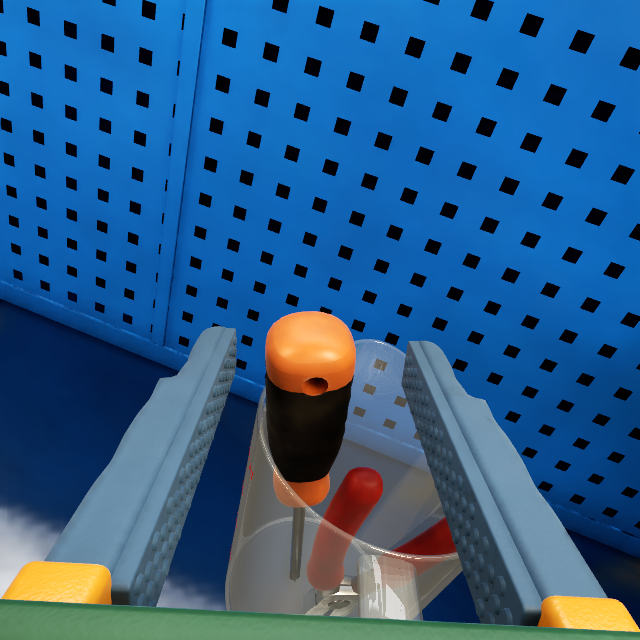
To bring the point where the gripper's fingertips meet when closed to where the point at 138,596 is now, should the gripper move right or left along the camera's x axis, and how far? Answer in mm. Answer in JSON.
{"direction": "left", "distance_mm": 28}

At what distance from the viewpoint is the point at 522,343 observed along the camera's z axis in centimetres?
33.2

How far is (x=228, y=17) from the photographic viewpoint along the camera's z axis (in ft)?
0.92

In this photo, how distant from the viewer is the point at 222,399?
0.460ft

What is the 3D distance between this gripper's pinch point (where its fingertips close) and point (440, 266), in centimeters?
17.8

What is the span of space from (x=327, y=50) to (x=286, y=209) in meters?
0.10

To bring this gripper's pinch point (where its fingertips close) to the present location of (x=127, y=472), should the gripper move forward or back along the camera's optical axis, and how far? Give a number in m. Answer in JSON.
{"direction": "back", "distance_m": 0.075}

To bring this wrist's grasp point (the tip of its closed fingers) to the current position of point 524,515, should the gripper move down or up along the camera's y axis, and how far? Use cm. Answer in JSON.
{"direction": "down", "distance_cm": 2.3}

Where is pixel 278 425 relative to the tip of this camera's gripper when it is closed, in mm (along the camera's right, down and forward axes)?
(-16, 27, 15)

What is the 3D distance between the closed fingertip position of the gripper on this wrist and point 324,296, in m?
0.19

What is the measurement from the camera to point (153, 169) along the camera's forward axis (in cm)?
33.9

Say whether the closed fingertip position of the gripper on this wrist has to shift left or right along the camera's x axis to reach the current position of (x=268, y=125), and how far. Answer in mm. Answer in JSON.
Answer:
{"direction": "left", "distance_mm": 32}

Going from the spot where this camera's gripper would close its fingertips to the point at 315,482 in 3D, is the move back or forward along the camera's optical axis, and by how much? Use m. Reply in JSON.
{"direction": "forward", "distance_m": 0.045}

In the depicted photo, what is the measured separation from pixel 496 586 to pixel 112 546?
0.06m

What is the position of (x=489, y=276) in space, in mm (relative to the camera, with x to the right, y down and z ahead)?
(109, -28, 315)

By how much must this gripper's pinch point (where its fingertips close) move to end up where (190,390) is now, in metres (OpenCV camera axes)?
(-0.032, 0.005, -0.046)

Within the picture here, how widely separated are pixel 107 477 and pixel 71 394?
32.2 cm

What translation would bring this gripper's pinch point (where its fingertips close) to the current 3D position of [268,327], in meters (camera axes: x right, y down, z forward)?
(-0.040, -0.007, 0.212)

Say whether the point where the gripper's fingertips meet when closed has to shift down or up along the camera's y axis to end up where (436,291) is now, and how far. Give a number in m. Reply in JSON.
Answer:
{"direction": "up", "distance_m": 0.032}

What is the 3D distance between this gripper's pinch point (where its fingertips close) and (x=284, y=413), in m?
0.03
